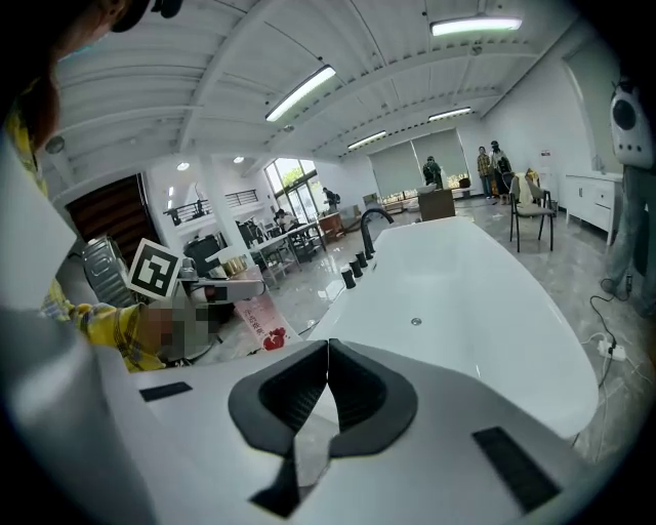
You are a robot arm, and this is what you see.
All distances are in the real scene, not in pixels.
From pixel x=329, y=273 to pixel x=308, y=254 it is 1.22 m.
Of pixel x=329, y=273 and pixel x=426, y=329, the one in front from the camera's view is pixel x=426, y=329.
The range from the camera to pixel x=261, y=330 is 0.24 m.
